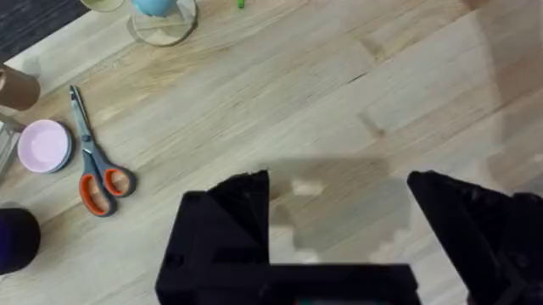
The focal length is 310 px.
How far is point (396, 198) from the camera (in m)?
0.409
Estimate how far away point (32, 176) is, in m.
0.473
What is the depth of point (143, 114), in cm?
46.6
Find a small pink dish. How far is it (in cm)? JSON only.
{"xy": [44, 146], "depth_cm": 46.6}
